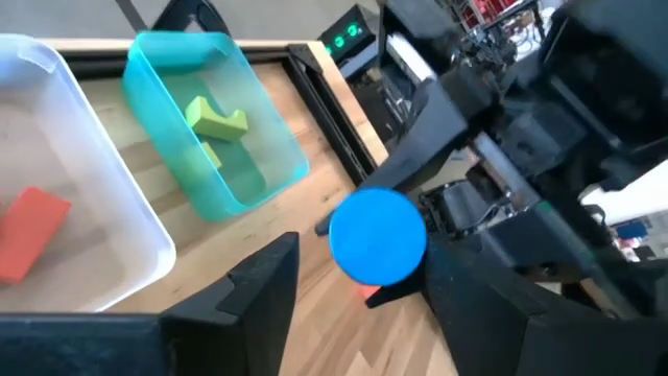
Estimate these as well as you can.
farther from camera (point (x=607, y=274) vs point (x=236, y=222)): point (x=236, y=222)
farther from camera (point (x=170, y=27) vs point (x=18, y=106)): point (x=170, y=27)
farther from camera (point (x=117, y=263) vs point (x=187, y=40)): point (x=187, y=40)
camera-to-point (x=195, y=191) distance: 32.6 cm
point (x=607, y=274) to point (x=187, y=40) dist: 38.4 cm
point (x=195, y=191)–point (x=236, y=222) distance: 6.1 cm
